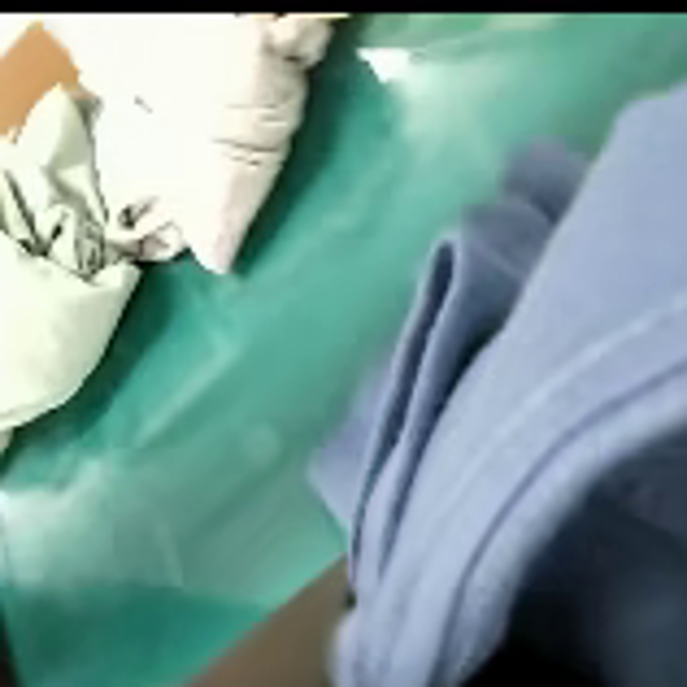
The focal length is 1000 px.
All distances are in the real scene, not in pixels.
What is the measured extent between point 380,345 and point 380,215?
61 millimetres

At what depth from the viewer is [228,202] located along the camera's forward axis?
49.1 cm

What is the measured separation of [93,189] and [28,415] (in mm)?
134

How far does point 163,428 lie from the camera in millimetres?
519

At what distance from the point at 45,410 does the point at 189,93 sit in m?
0.201

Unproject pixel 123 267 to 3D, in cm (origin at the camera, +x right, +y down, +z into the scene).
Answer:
(-11.9, -4.1, 54.5)

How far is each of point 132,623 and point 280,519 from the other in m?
0.112

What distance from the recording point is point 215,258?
49.9 cm

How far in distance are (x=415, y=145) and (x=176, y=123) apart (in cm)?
12.8

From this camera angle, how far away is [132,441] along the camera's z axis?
532 millimetres

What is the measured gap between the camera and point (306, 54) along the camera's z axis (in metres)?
0.493

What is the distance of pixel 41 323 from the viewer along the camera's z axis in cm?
54.2

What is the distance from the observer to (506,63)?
1.418ft

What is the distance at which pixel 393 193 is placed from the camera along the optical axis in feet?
1.491

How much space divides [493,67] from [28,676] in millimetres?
401

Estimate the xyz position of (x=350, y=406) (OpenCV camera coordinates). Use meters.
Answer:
(0.003, 0.028, 0.440)

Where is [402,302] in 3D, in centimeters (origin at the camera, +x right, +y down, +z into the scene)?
(2.5, -1.8, 43.5)

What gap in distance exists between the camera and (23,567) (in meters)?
0.568
